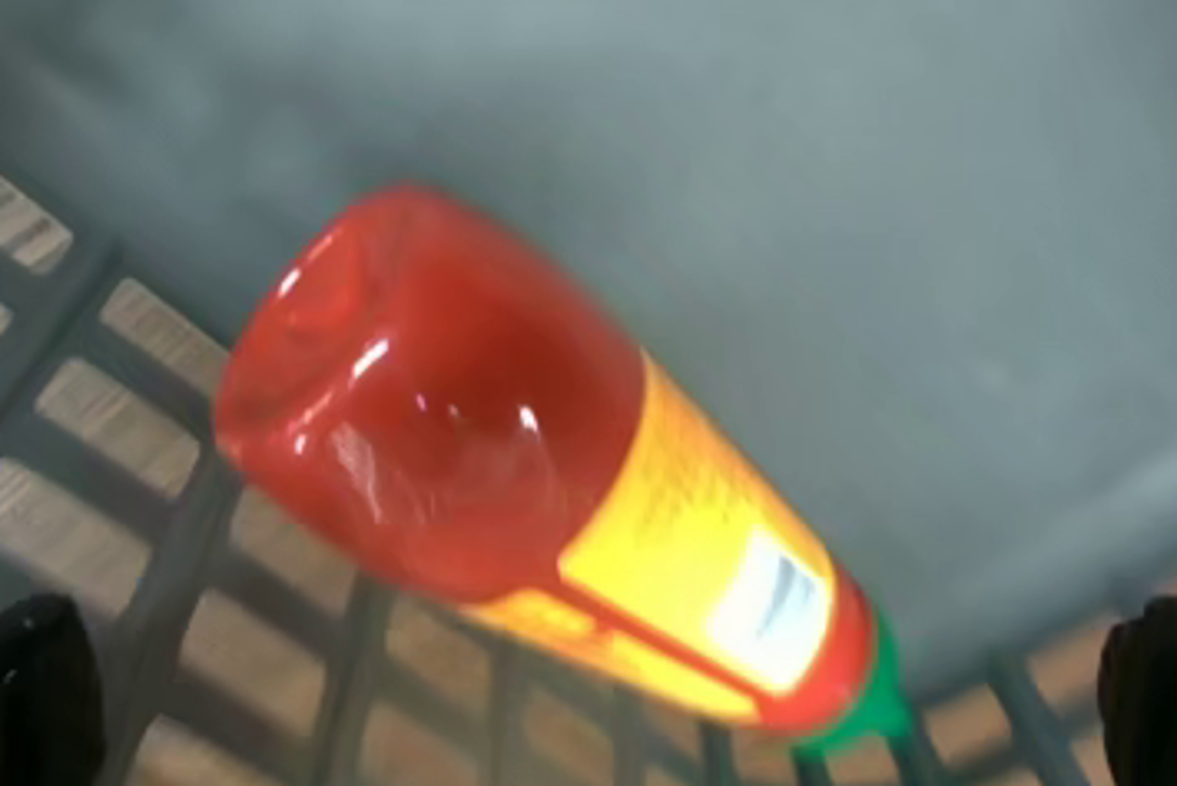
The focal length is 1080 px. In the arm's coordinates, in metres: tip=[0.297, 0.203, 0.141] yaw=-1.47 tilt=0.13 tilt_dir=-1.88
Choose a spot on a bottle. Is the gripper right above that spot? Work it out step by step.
Bottle: pixel (462, 426)
Going straight down, the gripper lands at: (539, 141)
Gap right in the image ≈ -0.015 m
Gap up in the image ≈ -0.025 m
Image right, in the arm's axes = (cos(yaw), sin(yaw)) = (cos(-1.47), sin(-1.47)) = (0.101, -0.995)
Image up, in the arm's axes = (-sin(yaw), cos(yaw)) = (0.995, 0.101)
Move = gap right × image right + gap up × image up = -0.015 × (0.101, -0.995) + (-0.025) × (0.995, 0.101) = (-0.026, 0.012) m
Goal = tip + move = (0.297, 0.203) + (-0.026, 0.012) = (0.271, 0.215) m
Length of the move = √((-0.026)² + 0.012²) = 0.029 m
Lined up (within 0.02 m)? 0.029 ≥ 0.02, so no
